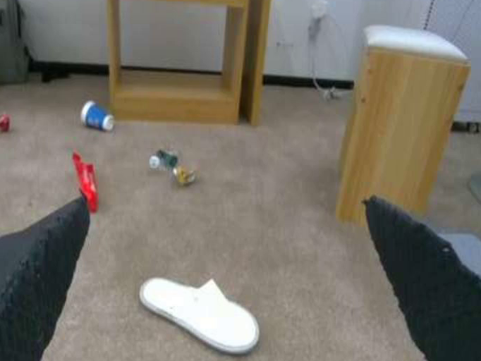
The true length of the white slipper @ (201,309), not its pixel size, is 25.1 centimeters.
